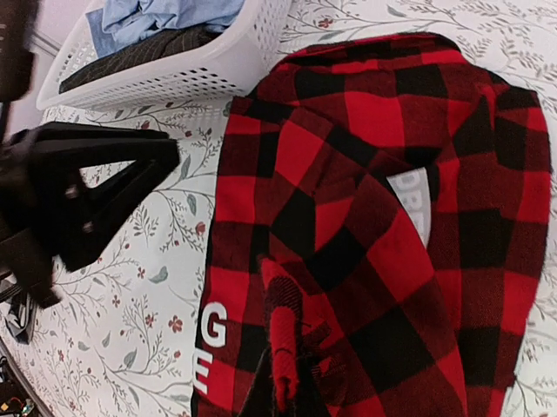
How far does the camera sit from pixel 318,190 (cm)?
Close to 20.3 centimetres.
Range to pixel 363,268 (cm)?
Maybe 15.9 centimetres.
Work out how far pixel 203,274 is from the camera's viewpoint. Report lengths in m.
Close to 0.250 metres.
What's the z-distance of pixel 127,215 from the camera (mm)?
150 millimetres, roughly.
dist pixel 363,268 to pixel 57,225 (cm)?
About 16.3 centimetres.
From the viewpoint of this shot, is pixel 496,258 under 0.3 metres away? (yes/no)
yes
